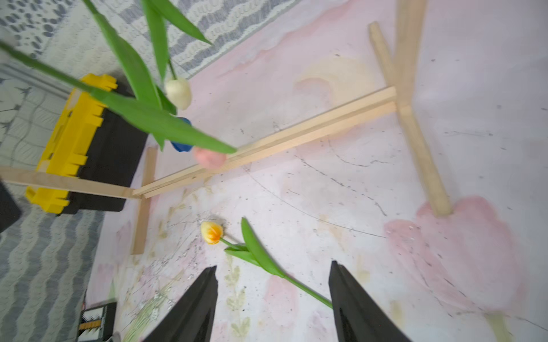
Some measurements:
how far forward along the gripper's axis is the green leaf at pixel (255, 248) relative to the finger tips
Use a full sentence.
The along-axis distance from the fingertips to the green leaf at pixel (255, 248) works out to 6.0 in.

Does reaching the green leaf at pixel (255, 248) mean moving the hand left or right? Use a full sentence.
The green leaf at pixel (255, 248) lies to the gripper's left.

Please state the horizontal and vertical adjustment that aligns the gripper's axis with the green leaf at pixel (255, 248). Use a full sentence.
The in-plane displacement from the gripper axis to the green leaf at pixel (255, 248) amounts to 1.0 in left and 6.0 in down.

